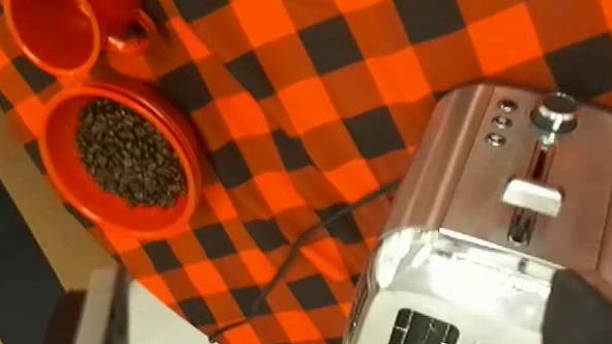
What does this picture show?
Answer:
A silver toaster, a red bowl of dark bean-like pieces and red cups sit on a red and black checkered cloth, with a dark cord running across it.
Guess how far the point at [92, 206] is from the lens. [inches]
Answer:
28.3 inches
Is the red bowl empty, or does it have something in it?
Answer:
The red bowl has a pile of dark brown, bean-like pieces in it.
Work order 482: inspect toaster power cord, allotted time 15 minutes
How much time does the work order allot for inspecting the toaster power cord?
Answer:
The work order allots 15 minutes.
